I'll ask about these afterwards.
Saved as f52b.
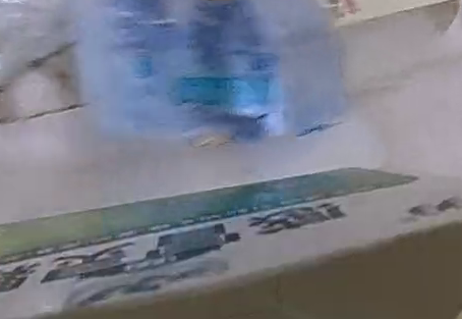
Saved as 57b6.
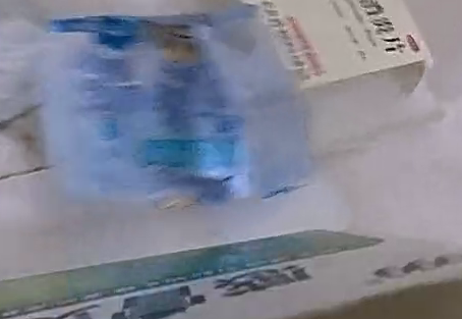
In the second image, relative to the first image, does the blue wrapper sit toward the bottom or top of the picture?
Bottom
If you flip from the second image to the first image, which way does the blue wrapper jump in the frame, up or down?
Up
